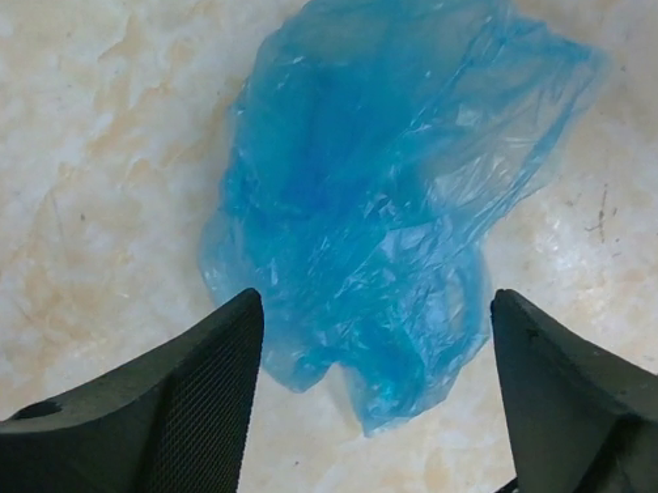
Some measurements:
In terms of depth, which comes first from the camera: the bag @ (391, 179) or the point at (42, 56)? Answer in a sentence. Weighing the bag @ (391, 179) against the point at (42, 56) for camera distance, the nearer is the bag @ (391, 179).
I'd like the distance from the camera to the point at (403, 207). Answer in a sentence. The point at (403, 207) has a depth from the camera of 219 mm.
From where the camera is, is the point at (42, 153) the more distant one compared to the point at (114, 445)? yes
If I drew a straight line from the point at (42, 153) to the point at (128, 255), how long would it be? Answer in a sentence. The straight-line distance between the point at (42, 153) and the point at (128, 255) is 64 mm.
